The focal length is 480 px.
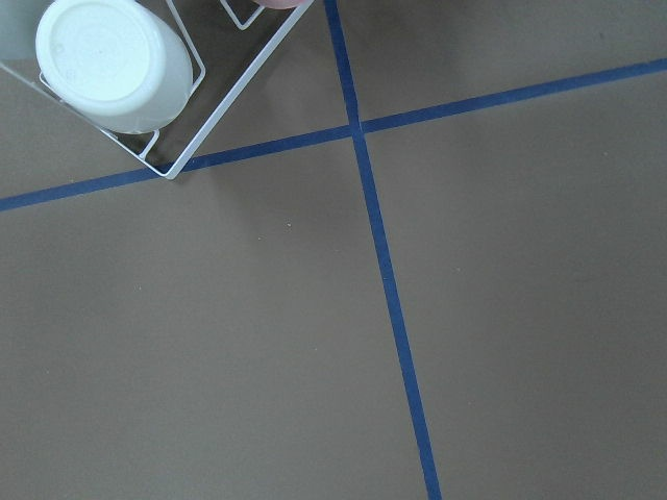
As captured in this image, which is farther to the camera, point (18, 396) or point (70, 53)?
point (18, 396)

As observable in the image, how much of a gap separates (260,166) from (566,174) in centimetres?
24.4

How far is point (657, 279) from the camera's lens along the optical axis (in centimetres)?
37.9

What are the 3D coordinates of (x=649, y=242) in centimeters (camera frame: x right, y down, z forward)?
(24.9, -0.8, 38.0)

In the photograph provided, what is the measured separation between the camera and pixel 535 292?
0.381 meters

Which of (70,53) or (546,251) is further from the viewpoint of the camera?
(546,251)

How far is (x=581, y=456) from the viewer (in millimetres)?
377

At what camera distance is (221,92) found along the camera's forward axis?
389 millimetres

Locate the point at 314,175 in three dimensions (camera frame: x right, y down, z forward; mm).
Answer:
(-15, -61, 388)

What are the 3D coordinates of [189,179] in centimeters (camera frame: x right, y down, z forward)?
(-11.6, -5.8, 39.0)

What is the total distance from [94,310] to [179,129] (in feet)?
0.530

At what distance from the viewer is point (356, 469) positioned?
0.381 meters

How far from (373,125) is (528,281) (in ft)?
0.573

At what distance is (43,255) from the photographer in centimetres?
39.2

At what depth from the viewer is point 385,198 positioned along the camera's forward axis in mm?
386

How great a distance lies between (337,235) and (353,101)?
109mm

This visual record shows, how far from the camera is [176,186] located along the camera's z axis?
390 mm

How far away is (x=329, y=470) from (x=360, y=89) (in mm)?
304

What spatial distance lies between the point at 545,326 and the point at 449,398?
0.094 meters

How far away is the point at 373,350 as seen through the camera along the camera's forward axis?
1.256 feet
